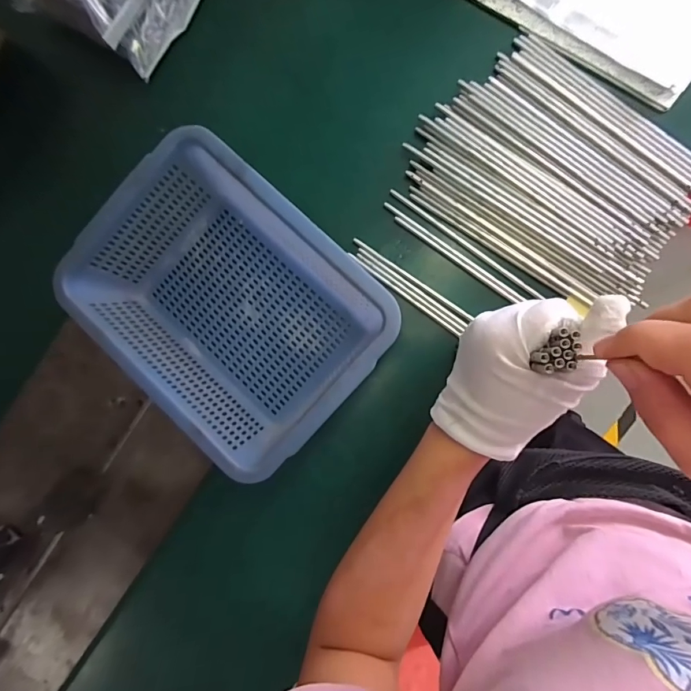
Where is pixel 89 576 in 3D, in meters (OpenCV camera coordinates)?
(-0.294, 0.265, 0.479)

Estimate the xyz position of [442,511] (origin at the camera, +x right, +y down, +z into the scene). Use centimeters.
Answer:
(6.2, 10.7, 26.8)

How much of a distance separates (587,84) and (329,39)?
294 millimetres

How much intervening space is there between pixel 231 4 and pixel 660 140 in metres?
0.502

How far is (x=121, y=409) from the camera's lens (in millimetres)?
486

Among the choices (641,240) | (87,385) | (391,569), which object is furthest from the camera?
(87,385)

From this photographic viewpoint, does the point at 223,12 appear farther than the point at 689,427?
Yes

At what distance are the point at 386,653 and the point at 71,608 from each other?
1.336 ft

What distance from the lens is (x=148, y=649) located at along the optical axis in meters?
0.514

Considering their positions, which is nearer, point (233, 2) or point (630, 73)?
point (630, 73)

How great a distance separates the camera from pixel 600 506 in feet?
1.087

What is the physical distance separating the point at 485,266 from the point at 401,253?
95 millimetres

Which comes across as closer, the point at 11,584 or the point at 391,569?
the point at 391,569

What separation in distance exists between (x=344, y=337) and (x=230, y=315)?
139 millimetres

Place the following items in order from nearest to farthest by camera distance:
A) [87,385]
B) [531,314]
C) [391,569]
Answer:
[531,314]
[391,569]
[87,385]

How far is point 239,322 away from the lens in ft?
1.625

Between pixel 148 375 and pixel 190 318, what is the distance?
109 mm

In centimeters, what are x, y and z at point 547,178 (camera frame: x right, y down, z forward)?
(21.5, -17.8, 44.5)

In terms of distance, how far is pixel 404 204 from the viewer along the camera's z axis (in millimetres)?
475

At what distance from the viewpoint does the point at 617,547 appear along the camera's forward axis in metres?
0.297

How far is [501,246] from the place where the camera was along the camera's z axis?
459mm

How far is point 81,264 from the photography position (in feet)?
1.401

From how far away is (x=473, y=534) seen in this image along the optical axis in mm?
378
